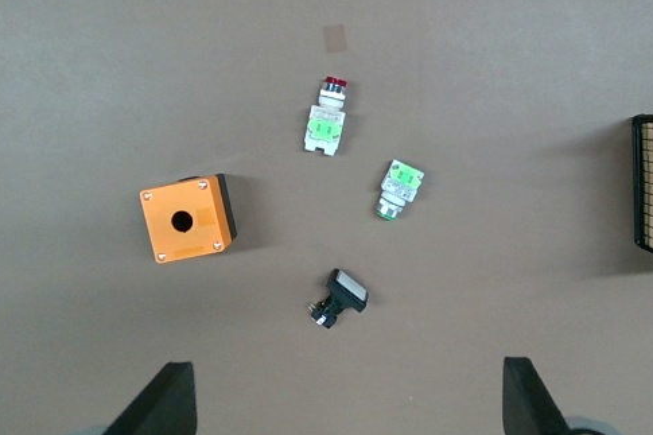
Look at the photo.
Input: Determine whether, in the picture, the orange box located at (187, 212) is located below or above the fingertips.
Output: above
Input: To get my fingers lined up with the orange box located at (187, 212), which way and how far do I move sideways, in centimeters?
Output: left 19.1 centimeters
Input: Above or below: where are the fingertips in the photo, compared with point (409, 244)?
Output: below
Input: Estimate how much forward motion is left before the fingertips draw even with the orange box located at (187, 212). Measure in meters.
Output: approximately 0.365 meters
